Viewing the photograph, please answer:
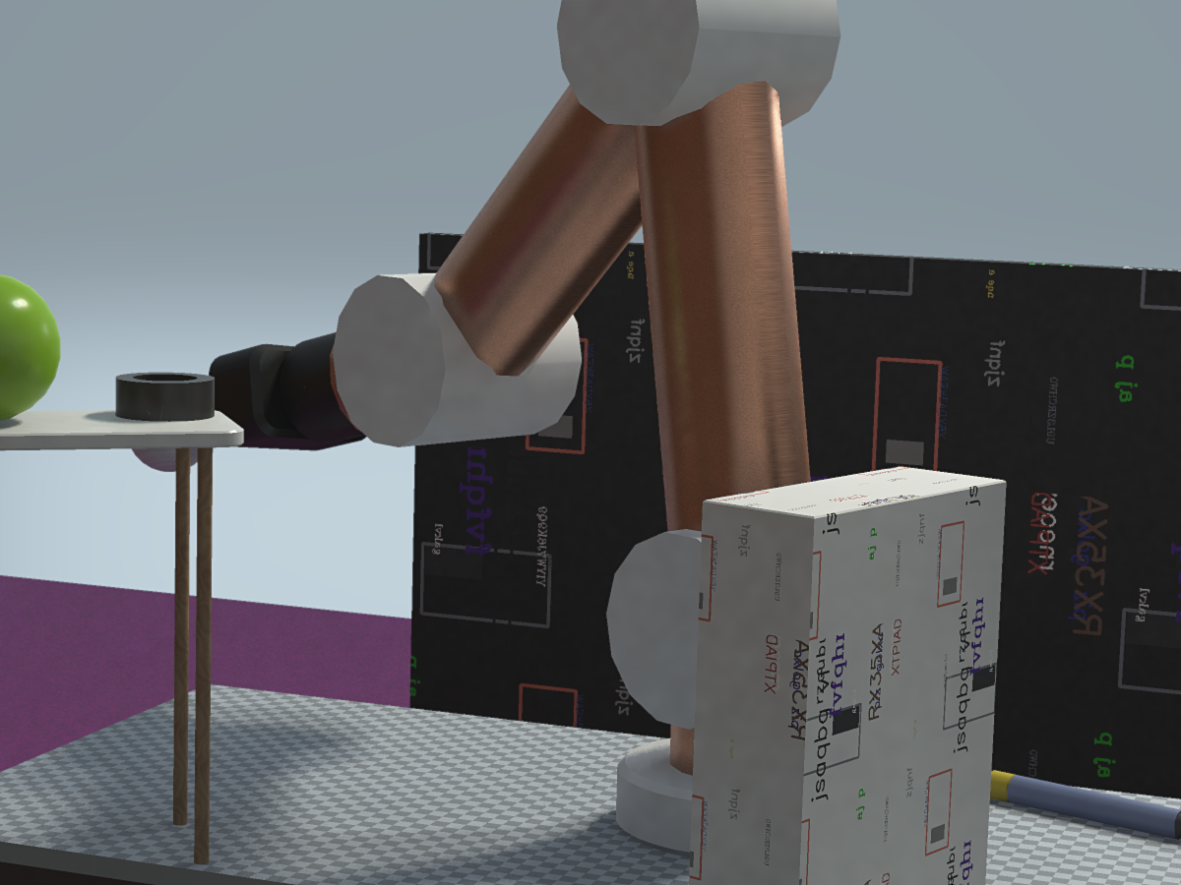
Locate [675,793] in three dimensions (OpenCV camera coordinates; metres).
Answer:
(0.043, 0.177, 1.276)

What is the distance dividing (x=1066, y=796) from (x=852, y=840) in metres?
0.295

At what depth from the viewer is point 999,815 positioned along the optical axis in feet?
4.498

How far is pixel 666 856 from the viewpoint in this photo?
1.278m

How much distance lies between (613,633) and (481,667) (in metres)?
0.636

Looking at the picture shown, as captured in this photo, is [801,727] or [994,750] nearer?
[801,727]

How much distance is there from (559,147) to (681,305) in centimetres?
12.6

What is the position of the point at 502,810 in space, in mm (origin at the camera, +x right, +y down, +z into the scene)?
(-47, 197, 1352)

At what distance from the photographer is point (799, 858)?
3.543 feet

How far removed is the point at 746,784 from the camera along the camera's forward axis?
3.591 feet

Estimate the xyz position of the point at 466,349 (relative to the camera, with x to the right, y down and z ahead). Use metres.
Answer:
(-0.071, -0.053, 1.440)

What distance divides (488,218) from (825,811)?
0.453m

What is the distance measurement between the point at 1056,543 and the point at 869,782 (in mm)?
691

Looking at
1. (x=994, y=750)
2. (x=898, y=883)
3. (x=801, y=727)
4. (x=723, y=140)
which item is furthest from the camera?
(x=994, y=750)

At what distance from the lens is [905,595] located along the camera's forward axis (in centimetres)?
112.4

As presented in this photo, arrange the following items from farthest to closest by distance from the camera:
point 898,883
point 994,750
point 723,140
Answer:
point 994,750
point 723,140
point 898,883

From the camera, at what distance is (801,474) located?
4.252 ft

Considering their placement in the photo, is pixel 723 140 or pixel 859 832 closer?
pixel 859 832

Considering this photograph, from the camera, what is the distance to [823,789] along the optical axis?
1088mm

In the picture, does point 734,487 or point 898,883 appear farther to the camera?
point 734,487

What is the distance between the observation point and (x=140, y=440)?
1.200 meters

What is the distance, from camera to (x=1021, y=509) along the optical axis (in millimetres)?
1779

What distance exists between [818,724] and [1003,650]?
0.742 meters
